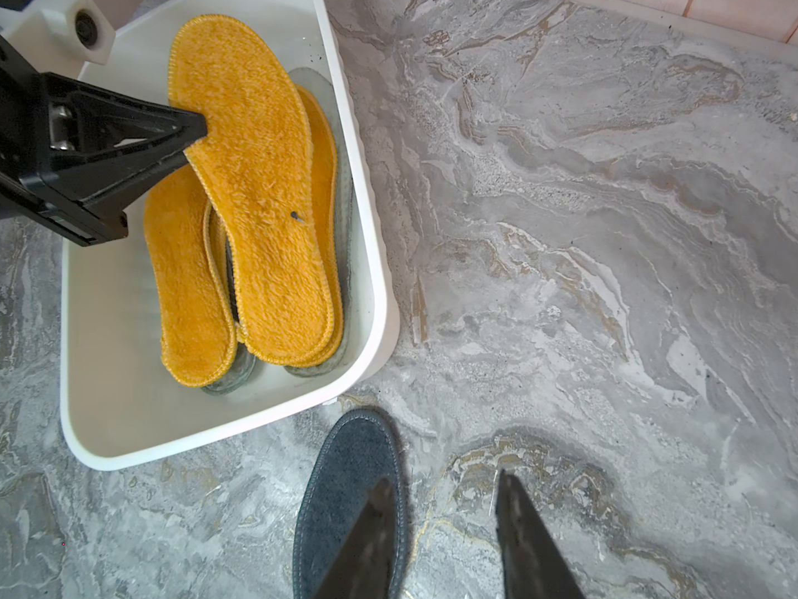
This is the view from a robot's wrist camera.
Prompt: Is the target, the pale insole at column 231, row 375, left or right of where the fingers are?
Response: left

Prompt: Distance from the jaw tips to the flat orange insole at column 186, row 303 along the approach axis?
Response: 19.4 centimetres

Prompt: Along the approach axis only, how far from the fingertips to the pale insole at column 231, row 375?
Response: 17.1 centimetres

Prompt: Determine, in the wrist camera frame, whether the TCP must shift up or down to point straight at the covered orange insole at column 322, row 189.
Response: up

